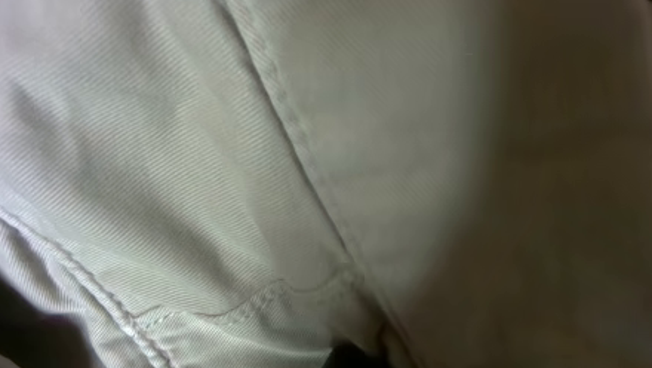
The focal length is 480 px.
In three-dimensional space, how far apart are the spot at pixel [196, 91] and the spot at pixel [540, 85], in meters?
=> Just about 0.060 m.
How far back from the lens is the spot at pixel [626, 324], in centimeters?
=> Estimated at 8.0 cm.
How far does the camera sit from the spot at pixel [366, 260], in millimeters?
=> It's roughly 89 mm from the lens.
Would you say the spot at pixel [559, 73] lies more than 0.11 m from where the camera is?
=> Nope.
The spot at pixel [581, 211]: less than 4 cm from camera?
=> Nope.
